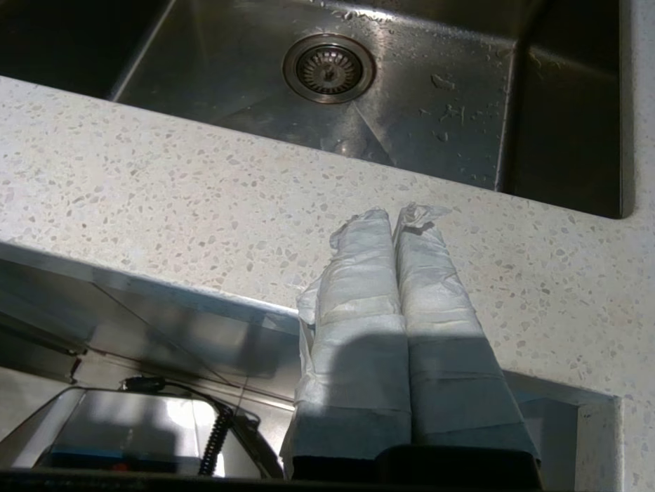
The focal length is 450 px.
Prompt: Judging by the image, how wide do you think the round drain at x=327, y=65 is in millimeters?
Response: I'd put it at 113mm.

